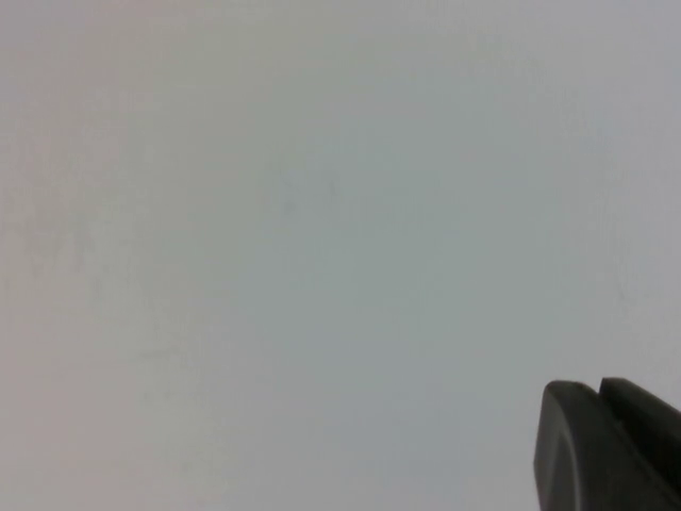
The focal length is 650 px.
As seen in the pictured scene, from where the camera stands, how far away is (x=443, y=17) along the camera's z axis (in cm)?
46.0

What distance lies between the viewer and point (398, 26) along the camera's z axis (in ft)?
1.51

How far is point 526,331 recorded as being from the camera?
0.48 meters

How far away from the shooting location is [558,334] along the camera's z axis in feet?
1.59

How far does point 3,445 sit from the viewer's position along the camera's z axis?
1.638 ft

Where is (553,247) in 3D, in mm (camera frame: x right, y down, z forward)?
(155, -11, 479)

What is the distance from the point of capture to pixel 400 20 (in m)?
0.46

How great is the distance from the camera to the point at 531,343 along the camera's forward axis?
48.5 centimetres

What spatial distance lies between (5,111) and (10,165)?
0.126 ft

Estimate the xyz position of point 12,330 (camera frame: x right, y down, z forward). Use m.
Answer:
(-0.248, 0.051, 0.488)

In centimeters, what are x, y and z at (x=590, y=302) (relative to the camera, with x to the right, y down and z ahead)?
(18.2, 3.0, 48.2)

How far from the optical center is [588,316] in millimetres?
482

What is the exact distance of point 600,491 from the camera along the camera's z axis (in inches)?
3.17
